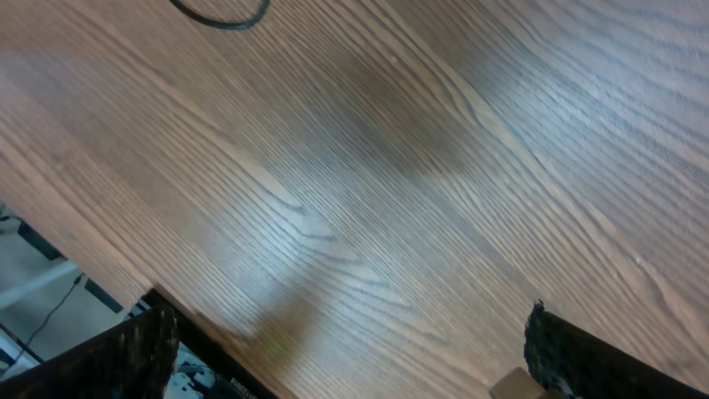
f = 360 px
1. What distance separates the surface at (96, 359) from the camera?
Roughly 67 mm.
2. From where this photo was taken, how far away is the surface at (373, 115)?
Roughly 273 mm.
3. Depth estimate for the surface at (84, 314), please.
Roughly 1651 mm.
